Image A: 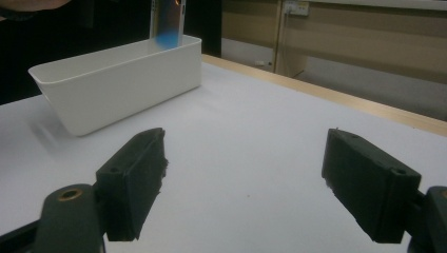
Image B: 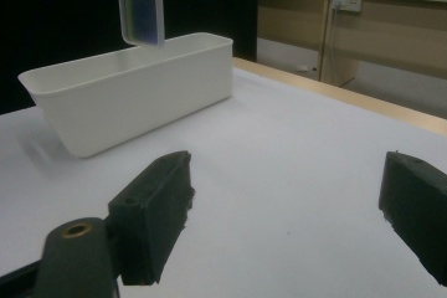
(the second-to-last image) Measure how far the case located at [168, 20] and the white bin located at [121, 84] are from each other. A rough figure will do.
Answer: 16 cm.
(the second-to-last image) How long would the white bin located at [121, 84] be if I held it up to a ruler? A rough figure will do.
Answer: 26 cm.
